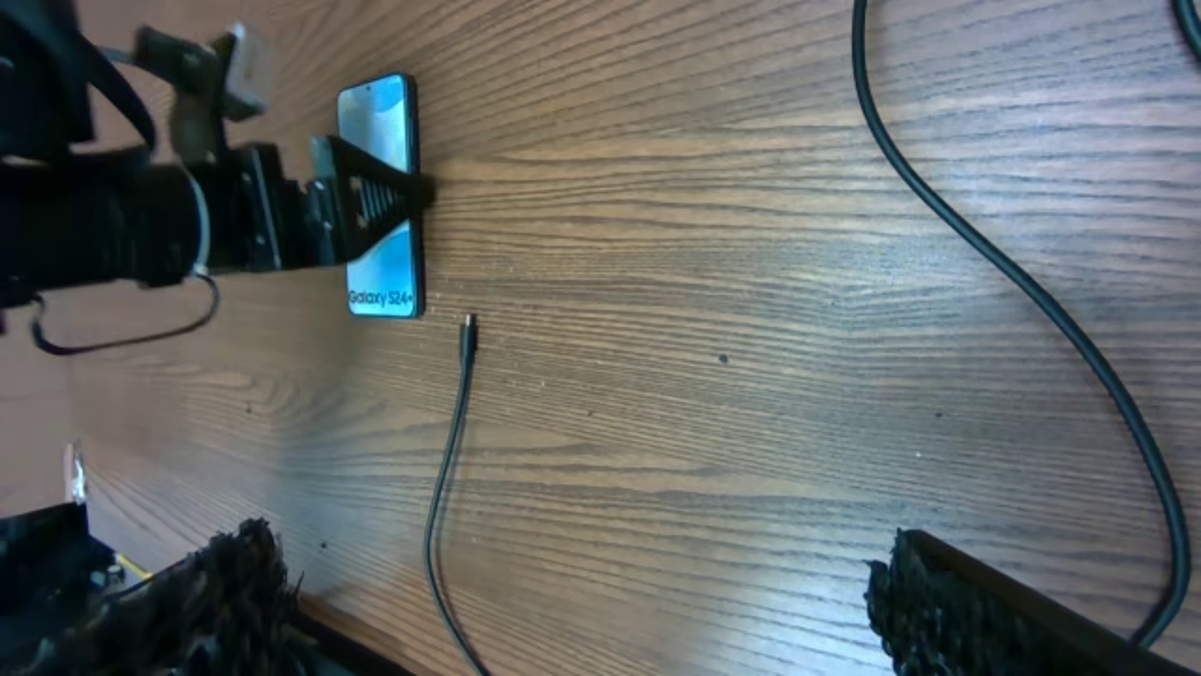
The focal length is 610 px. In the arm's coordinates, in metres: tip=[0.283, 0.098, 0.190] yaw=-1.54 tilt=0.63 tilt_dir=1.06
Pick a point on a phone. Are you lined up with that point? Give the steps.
Phone: at (378, 104)
Going straight down, the gripper lands at: (842, 372)
Gap right in the picture ≈ -0.291 m
Gap up in the picture ≈ 0.148 m
Picture right, in the arm's axes = (cos(yaw), sin(yaw)) = (cos(-1.54), sin(-1.54)) = (0.031, -1.000)
Picture up, in the arm's axes = (-sin(yaw), cos(yaw)) = (1.000, 0.031)
Move = gap right × picture right + gap up × picture up = -0.291 × (0.031, -1.000) + 0.148 × (1.000, 0.031) = (0.139, 0.296) m
New position = tip + move = (0.283, 0.098) + (0.139, 0.296) = (0.422, 0.394) m
Distance to move = √(0.139² + 0.296²) = 0.327 m
Lined up (within 0.02 m)? 0.327 ≥ 0.02, so no
